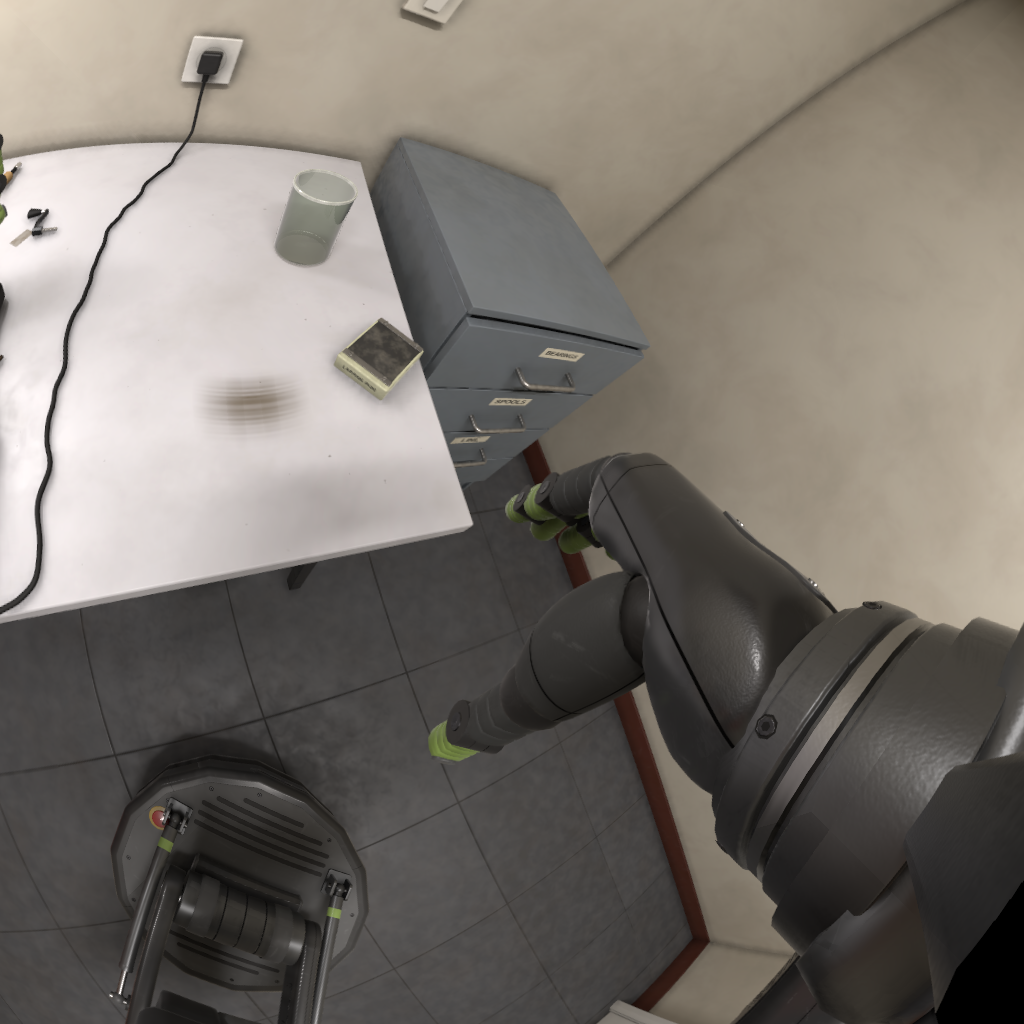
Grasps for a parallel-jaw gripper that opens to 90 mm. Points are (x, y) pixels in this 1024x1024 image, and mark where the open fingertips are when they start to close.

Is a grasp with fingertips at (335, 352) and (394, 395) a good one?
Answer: Yes

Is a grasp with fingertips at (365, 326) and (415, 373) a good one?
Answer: Yes

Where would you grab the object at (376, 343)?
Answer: [[349, 339], [407, 383]]

